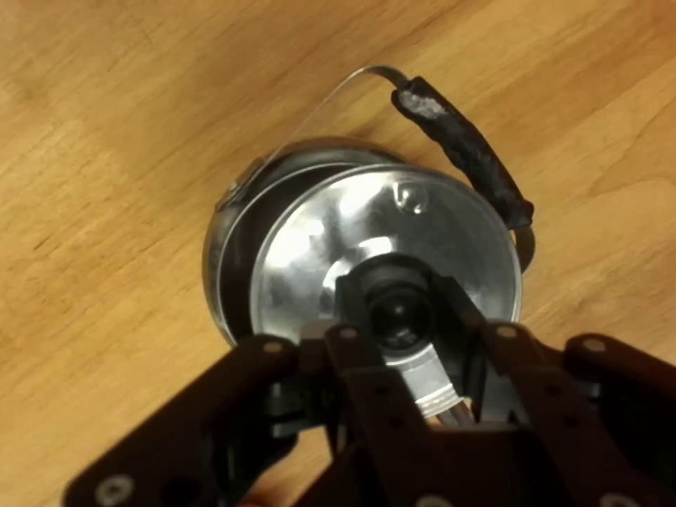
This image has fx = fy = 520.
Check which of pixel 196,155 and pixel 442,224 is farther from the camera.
pixel 196,155
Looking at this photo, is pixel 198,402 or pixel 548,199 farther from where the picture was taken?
pixel 548,199
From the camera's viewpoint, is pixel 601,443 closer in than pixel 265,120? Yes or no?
yes
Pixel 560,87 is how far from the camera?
0.27 metres
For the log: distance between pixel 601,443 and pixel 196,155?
0.22 metres
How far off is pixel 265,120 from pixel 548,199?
0.16 metres
